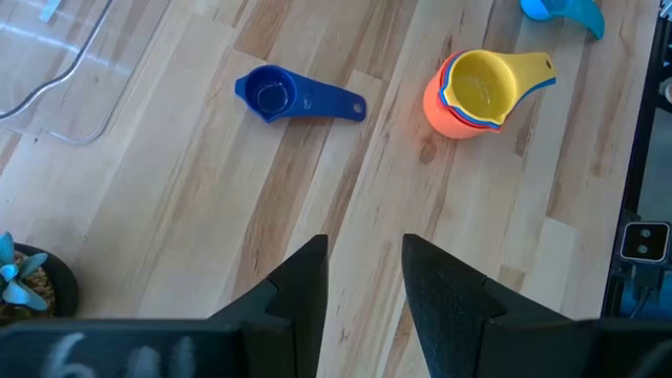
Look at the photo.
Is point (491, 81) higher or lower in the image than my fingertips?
higher
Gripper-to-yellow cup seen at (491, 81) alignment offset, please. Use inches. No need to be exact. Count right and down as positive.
[6, -2]
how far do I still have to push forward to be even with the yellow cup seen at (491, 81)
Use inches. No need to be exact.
10
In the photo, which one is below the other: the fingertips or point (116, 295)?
point (116, 295)
